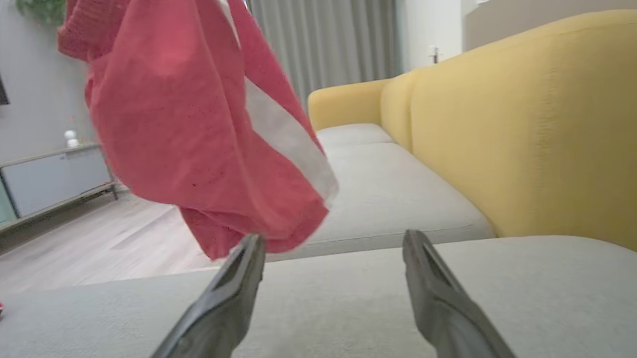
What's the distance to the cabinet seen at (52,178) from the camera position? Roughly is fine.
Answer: 234cm.
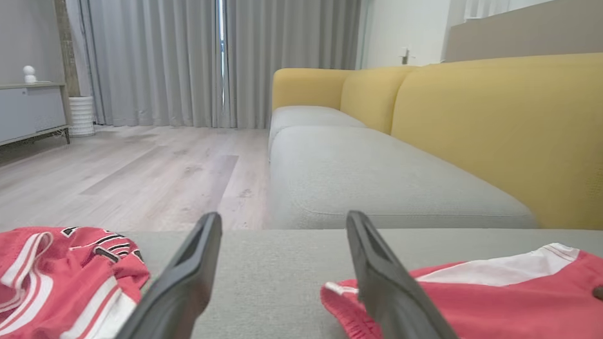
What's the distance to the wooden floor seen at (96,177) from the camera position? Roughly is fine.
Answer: 177cm.
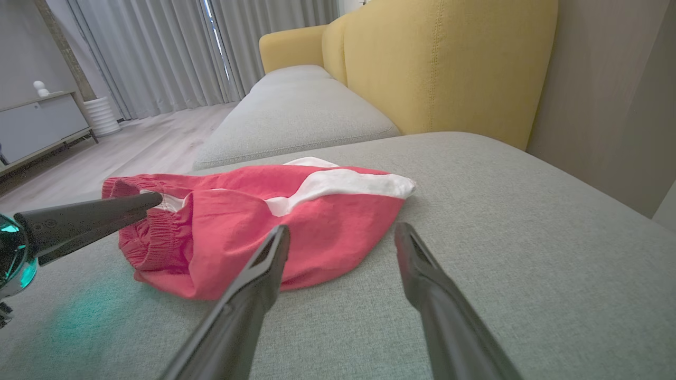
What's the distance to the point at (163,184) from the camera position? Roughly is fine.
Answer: 26cm.
